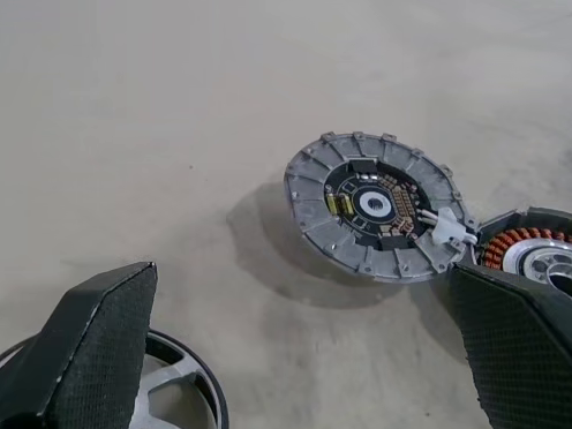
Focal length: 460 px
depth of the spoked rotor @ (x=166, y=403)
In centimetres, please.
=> 15.3 centimetres
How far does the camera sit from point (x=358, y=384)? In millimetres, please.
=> 168 millimetres
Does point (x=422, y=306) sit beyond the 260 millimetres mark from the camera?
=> Nope
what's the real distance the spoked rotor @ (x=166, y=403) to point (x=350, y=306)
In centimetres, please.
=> 8.5 centimetres
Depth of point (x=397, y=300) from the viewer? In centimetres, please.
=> 20.0 centimetres
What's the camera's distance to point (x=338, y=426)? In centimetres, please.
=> 15.4 centimetres
